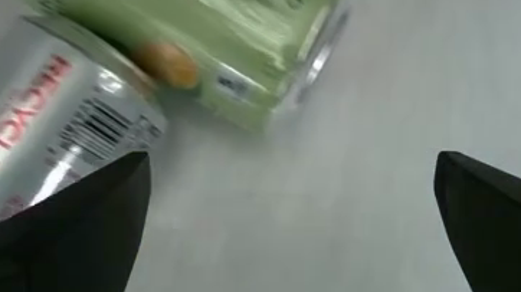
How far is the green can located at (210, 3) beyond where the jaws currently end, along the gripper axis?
4.6 cm
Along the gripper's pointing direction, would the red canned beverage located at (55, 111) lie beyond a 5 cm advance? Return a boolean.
false
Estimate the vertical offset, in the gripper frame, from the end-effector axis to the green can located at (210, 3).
3.1 cm up
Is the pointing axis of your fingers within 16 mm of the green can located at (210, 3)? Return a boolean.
false
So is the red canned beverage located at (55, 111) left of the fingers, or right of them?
left
